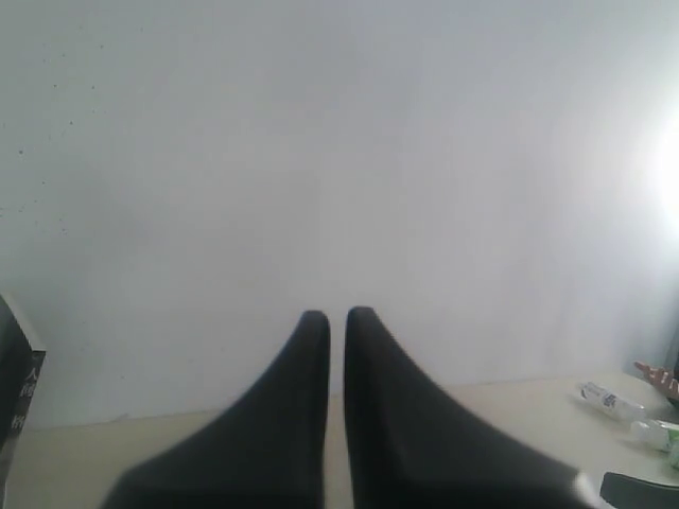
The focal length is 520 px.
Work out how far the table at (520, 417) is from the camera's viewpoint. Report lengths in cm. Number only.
117.5

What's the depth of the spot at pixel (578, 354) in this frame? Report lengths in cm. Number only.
148.5

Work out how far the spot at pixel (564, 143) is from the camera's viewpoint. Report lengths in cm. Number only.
111.9

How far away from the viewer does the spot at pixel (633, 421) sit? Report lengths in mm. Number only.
1271

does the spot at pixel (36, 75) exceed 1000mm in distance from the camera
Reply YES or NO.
NO

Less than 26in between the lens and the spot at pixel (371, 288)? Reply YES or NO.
NO

